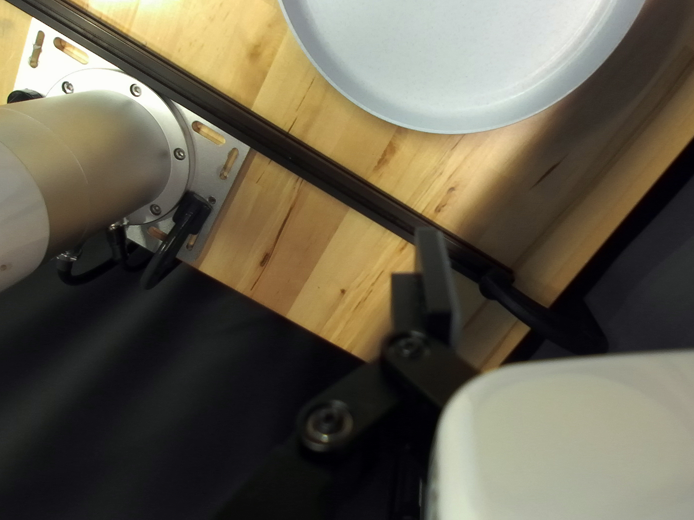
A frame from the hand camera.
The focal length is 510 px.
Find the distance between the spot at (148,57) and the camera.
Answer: 39.5 centimetres
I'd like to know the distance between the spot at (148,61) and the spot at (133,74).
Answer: 1.5 centimetres
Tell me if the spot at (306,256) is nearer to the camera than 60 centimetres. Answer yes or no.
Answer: yes
